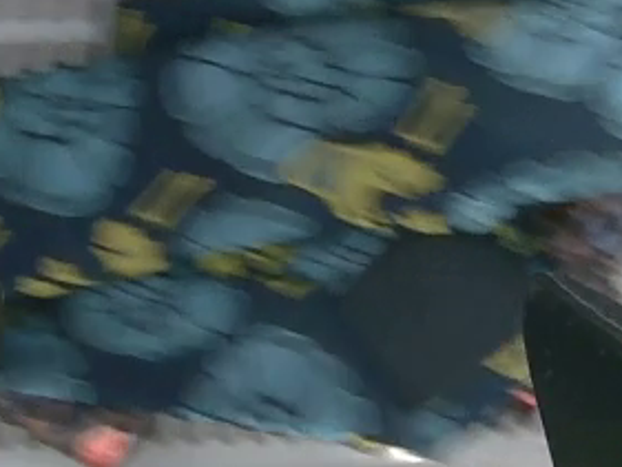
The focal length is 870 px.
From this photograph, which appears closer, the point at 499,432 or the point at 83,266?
the point at 83,266

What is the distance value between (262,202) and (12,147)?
69 millimetres

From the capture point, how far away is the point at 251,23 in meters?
0.23

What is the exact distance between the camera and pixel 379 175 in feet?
0.74

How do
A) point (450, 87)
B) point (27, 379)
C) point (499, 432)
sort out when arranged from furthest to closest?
point (499, 432)
point (27, 379)
point (450, 87)

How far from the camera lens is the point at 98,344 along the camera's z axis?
0.24 metres

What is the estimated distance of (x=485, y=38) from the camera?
0.21m

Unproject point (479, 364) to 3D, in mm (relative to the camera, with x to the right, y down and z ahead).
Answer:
(45, 35, 238)

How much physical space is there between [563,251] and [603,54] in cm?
6.9

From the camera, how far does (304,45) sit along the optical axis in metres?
0.22

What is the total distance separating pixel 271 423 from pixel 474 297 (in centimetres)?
6.5

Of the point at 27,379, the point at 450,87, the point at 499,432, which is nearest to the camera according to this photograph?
the point at 450,87

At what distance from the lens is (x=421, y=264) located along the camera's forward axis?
23.8 centimetres

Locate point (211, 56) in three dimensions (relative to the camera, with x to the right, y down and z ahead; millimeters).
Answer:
(-26, -47, 228)

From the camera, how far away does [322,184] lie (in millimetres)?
230

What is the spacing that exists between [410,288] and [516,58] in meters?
0.07

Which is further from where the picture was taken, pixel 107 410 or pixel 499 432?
pixel 499 432

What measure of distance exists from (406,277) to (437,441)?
44mm

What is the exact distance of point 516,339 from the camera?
239 millimetres

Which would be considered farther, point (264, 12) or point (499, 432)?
point (499, 432)

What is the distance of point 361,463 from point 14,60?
16.3 cm

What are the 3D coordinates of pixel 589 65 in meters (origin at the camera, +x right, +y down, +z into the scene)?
(0.066, -0.040, 0.205)

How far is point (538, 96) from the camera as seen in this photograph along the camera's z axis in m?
0.21
